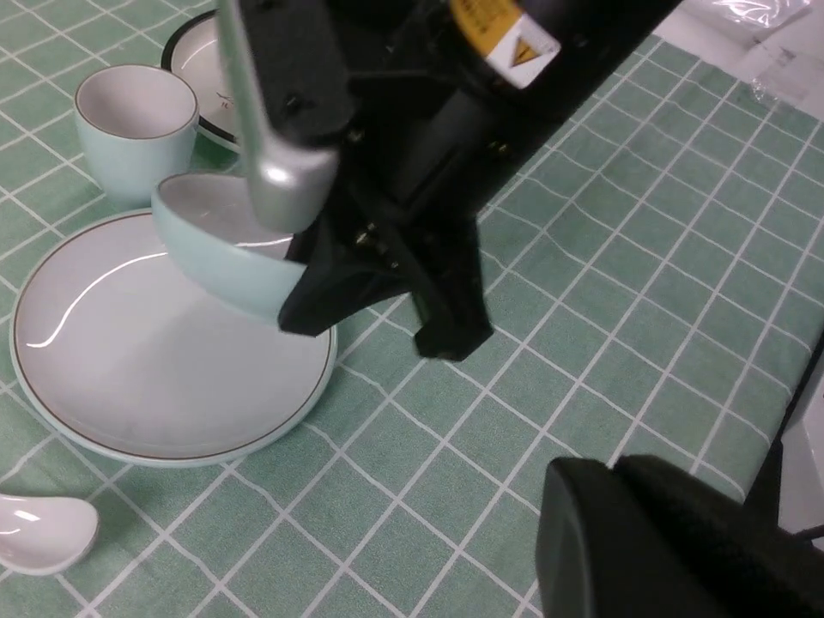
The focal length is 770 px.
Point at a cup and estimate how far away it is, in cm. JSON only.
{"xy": [136, 104], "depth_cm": 49.7}
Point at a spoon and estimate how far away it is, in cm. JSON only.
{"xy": [33, 530], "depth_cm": 36.8}
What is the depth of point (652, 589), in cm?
8.5
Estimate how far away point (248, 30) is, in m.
0.216
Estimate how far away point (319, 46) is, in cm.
21.6
